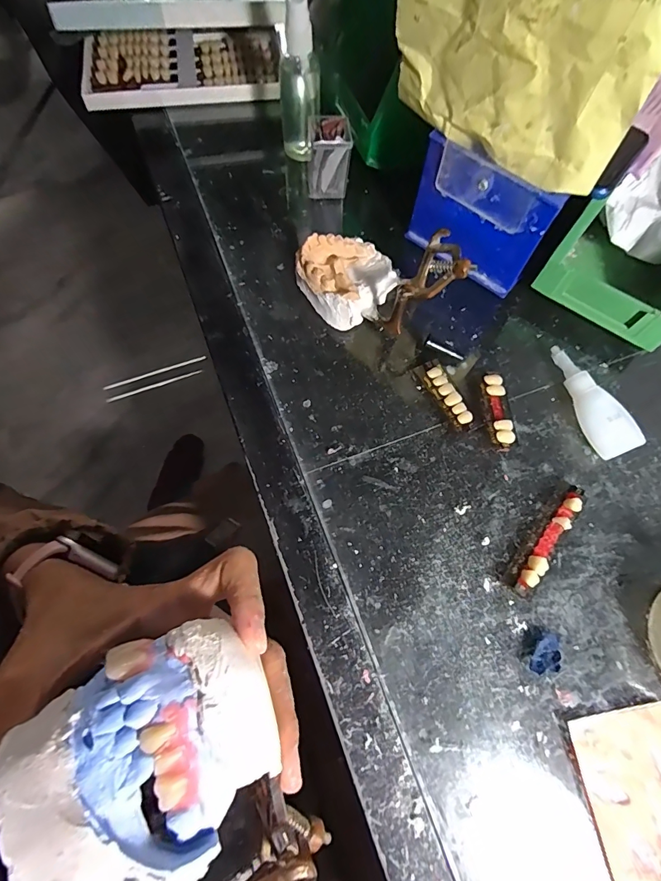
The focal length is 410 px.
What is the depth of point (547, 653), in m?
0.24
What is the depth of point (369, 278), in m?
0.28
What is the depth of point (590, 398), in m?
0.28
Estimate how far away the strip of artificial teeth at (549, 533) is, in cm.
26.4
